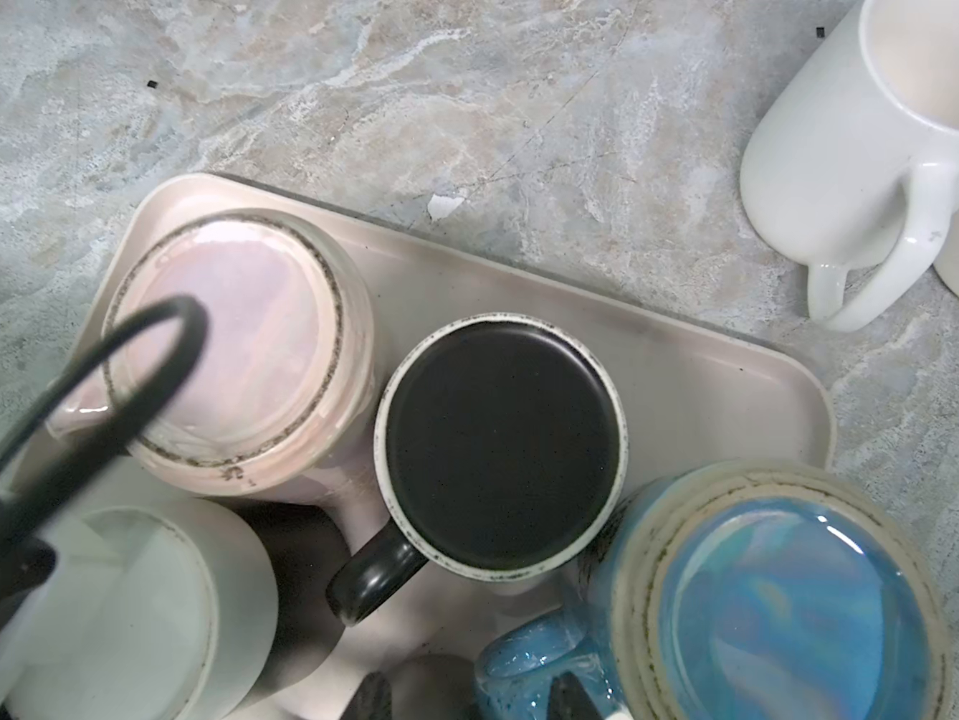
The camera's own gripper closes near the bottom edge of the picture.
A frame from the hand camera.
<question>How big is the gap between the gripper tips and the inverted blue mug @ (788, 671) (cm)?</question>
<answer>8.6 centimetres.</answer>
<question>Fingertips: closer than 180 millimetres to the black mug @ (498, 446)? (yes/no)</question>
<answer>Yes.</answer>
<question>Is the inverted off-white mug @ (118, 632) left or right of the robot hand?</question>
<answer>Left.</answer>
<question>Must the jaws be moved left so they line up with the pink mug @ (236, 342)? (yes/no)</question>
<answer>Yes.</answer>
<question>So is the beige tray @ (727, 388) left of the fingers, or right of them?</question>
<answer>Right.</answer>
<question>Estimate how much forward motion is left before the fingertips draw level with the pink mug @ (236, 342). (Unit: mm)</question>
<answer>79 millimetres.</answer>
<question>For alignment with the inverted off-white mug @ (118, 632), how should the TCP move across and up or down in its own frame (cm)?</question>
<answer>Left by 10.3 centimetres, down by 2.7 centimetres.</answer>
